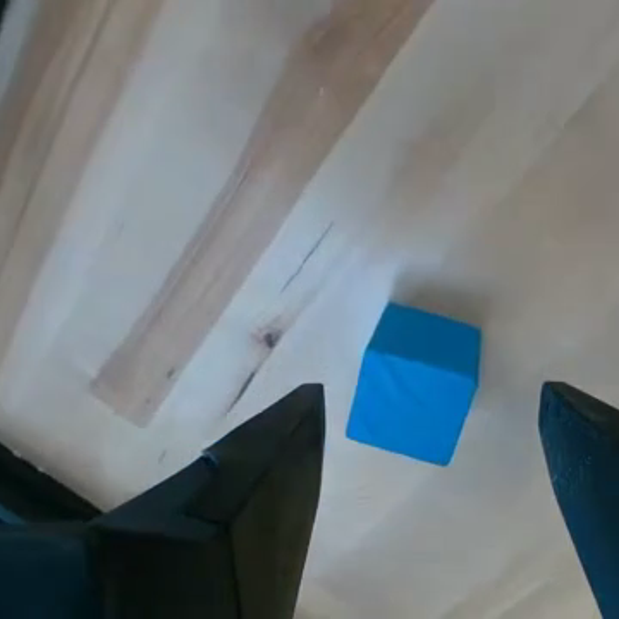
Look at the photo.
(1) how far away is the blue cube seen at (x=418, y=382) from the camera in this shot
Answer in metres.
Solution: 0.141 metres from the camera.
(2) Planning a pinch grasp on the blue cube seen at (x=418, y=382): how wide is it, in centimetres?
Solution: I'd put it at 2.9 centimetres.
